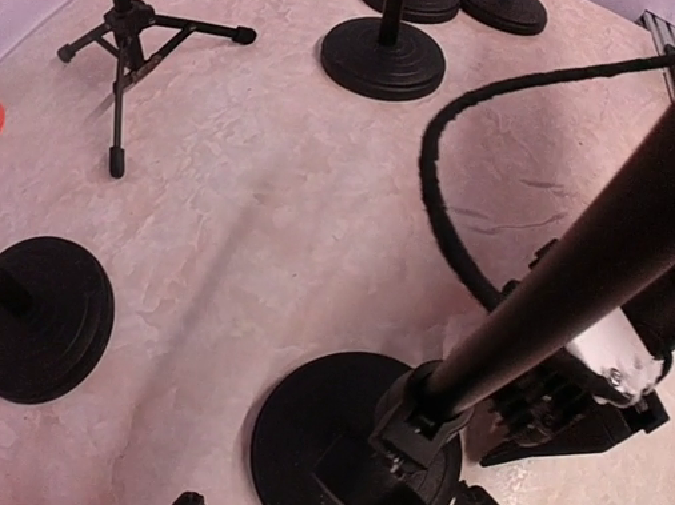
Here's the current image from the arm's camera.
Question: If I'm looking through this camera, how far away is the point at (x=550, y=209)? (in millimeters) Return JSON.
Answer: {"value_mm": 337}

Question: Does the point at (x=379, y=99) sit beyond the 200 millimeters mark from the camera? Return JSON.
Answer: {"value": true}

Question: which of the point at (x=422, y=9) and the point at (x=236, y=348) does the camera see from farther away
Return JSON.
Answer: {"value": "point at (x=422, y=9)"}

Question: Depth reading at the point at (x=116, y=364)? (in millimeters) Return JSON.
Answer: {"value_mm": 248}

